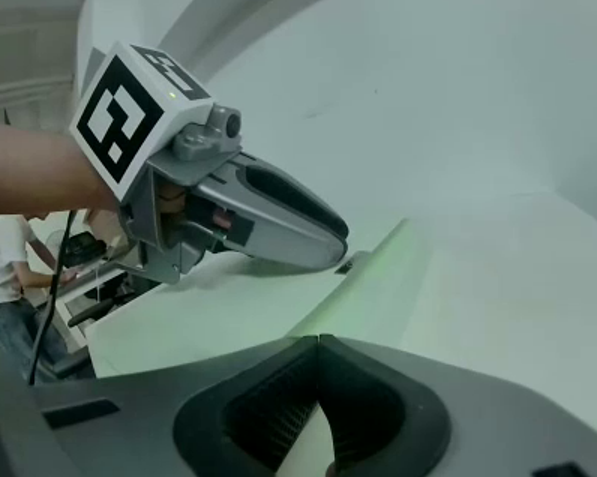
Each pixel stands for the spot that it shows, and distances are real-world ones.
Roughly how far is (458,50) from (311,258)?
0.501m

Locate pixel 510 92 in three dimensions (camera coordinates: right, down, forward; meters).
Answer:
(0.403, -0.279, 0.278)

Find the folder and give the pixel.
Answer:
[362, 285]

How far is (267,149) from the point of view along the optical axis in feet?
2.183

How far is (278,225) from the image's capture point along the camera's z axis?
17.7cm

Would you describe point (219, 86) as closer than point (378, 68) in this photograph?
No

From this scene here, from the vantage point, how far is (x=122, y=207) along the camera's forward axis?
16.5 centimetres

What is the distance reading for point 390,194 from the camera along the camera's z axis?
0.512m

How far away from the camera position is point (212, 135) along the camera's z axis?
7.01 inches

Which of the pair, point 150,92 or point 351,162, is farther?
point 351,162

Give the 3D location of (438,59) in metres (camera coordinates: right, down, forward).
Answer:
(0.277, -0.361, 0.330)

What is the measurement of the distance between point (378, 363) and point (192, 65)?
3.441 ft

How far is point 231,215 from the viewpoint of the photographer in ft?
0.555

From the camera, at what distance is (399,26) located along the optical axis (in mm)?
339

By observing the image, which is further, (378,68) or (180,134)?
(378,68)

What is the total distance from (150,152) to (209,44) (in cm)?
82.0

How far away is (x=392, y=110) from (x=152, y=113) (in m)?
0.473

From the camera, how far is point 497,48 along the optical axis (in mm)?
255
